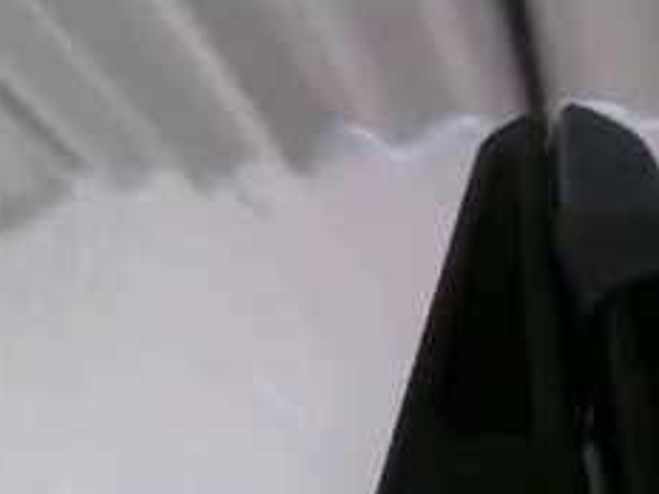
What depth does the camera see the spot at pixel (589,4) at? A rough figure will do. about 131cm
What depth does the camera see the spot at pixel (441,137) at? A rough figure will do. about 157cm
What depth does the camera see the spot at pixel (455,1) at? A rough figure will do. about 127cm
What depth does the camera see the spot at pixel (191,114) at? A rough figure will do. about 157cm
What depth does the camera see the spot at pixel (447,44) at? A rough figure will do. about 139cm
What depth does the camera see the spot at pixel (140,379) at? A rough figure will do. about 154cm
